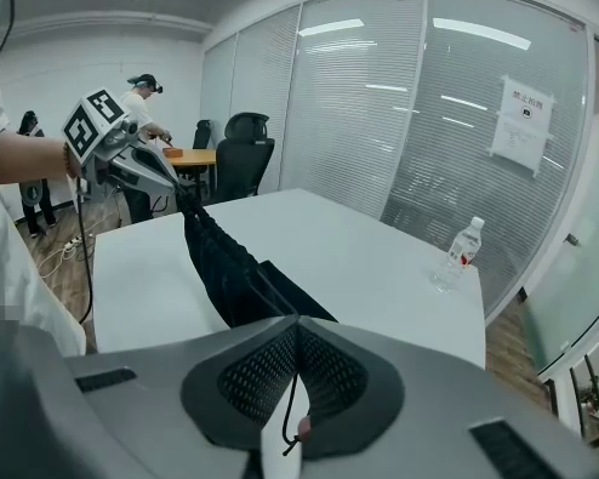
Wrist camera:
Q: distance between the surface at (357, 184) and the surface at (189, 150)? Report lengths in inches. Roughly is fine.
Somewhere around 83 in.

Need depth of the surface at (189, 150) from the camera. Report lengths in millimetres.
Approximately 2016 mm.

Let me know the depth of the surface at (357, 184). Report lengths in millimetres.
It's 1339 mm away.

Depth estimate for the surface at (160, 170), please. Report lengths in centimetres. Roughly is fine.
Roughly 25 cm from the viewpoint.

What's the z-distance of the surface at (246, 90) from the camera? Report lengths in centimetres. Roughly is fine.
Looks like 176 cm.

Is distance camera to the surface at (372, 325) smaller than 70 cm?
yes

